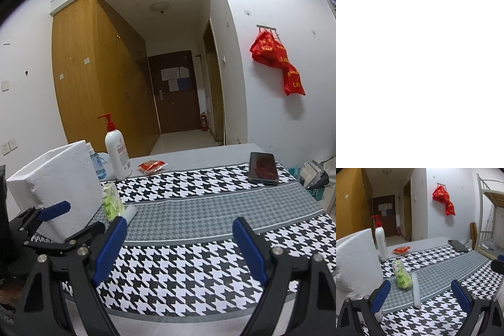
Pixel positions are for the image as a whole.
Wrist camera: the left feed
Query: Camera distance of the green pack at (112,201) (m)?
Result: Estimated at 0.295 m.
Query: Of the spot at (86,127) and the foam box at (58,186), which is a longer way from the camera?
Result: the spot at (86,127)
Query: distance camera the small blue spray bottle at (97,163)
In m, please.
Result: Maybe 0.494 m.
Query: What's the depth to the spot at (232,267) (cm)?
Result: Close to 17.1 cm.
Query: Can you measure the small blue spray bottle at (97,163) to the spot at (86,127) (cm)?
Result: About 122.6 cm.
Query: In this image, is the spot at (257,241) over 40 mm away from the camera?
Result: yes
